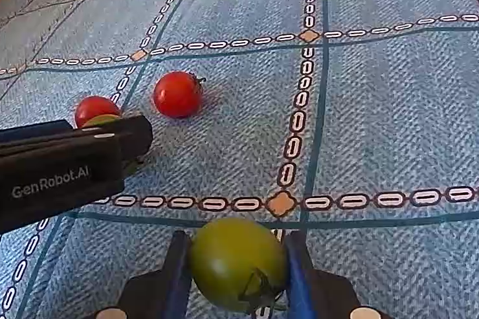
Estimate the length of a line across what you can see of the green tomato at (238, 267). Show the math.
Physical span: about 2.8 cm
Edges: (238, 217), (238, 312)
Span in the image = 312 - 217 = 95 px
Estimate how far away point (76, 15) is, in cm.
36.3
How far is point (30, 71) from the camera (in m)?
0.306
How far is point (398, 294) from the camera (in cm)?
13.0
